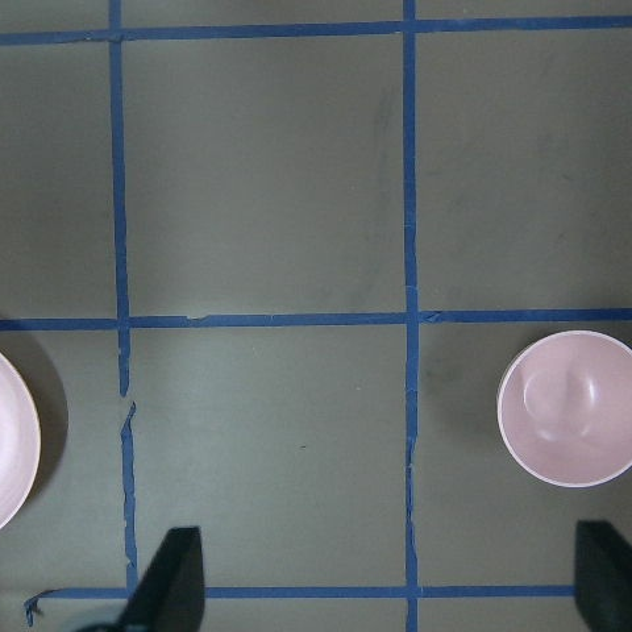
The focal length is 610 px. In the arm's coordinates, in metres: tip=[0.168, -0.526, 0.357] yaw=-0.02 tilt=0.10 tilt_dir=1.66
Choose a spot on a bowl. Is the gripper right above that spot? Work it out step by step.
Bowl: pixel (578, 408)
Spot straight below the gripper: (363, 385)
Error right in the image ≈ 0.180 m
Error up in the image ≈ -0.023 m
Image right, in the arm's axes = (cos(yaw), sin(yaw)) = (cos(-0.02), sin(-0.02)) = (1.000, -0.020)
Image up, in the arm's axes = (-sin(yaw), cos(yaw)) = (0.020, 1.000)
Move = error right · image right + error up · image up = 0.180 · (1.000, -0.020) + (-0.023) · (0.020, 1.000) = (0.180, -0.027) m
Target = tip + move = (0.168, -0.526) + (0.180, -0.027) = (0.348, -0.553) m
Length of the move = √(0.180² + (-0.027)²) = 0.182 m
Lined up (within 0.02 m)? 0.182 ≥ 0.02, so no
